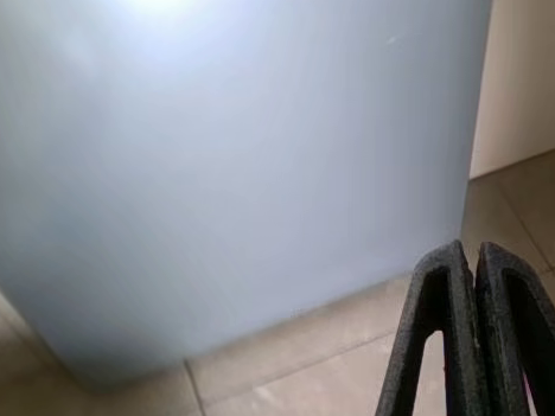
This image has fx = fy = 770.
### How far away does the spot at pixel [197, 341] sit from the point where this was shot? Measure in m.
In camera coordinates, the spot at pixel [197, 341] has a depth of 1.163 m.

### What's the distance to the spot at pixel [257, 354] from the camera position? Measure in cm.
Along the camera's viewing axis, the spot at pixel [257, 354] is 120.1 cm out.

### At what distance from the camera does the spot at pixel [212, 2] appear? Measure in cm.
In this image, the depth of the spot at pixel [212, 2] is roughly 73.1 cm.

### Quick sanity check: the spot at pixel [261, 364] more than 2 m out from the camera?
No

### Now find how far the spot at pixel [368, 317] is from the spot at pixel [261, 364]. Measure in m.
The estimated distance from the spot at pixel [368, 317] to the spot at pixel [261, 364] is 0.182 m.

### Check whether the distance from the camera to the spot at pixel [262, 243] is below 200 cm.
Yes

